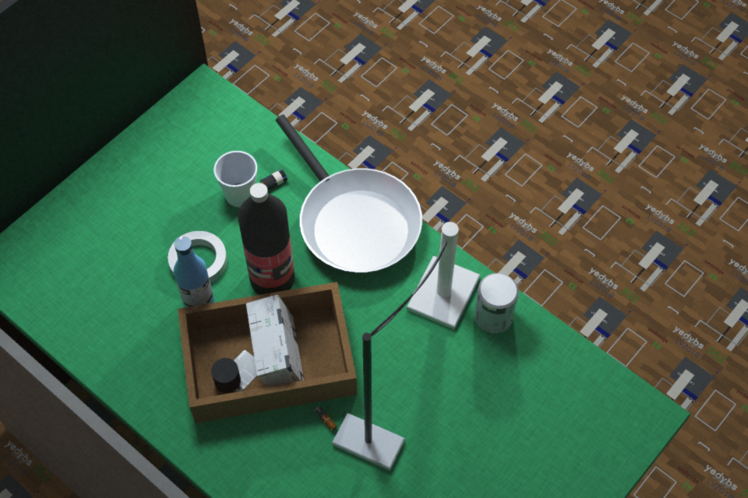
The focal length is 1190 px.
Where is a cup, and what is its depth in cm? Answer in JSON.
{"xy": [236, 176], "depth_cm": 240.9}
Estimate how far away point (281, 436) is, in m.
2.151
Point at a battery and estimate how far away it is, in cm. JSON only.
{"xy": [326, 419], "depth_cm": 215.3}
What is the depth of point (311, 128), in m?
3.341
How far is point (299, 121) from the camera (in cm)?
335.3
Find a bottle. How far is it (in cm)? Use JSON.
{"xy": [191, 275], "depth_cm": 214.3}
